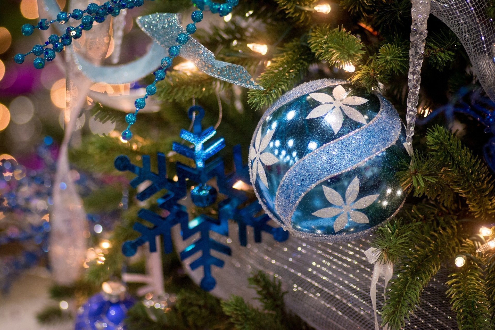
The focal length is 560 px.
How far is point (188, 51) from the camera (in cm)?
35.8
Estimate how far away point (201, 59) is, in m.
0.357
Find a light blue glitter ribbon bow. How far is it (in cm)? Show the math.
Pixel: (193, 49)
Endpoints: (140, 17), (263, 89)
Apparent size = sqrt((263 - 140)^2 + (89 - 17)^2) = 143 px
Physical size: about 9.1 cm
Distance = focal length * physical size / apparent size = 560 * 9.1 / 143 = 35.6 cm
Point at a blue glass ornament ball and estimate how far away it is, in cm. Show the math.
Pixel: (329, 161)
Endpoints: (324, 241), (333, 80)
Apparent size = sqrt((333 - 324)^2 + (241 - 80)^2) = 161 px
Physical size: about 9.5 cm
Distance = focal length * physical size / apparent size = 560 * 9.5 / 161 = 33.0 cm
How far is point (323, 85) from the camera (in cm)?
34.6
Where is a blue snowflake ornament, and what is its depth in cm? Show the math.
Pixel: (198, 199)
Endpoints: (173, 146), (223, 263)
Apparent size = sqrt((223 - 173)^2 + (263 - 146)^2) = 127 px
Physical size: about 9.7 cm
Distance = focal length * physical size / apparent size = 560 * 9.7 / 127 = 42.8 cm
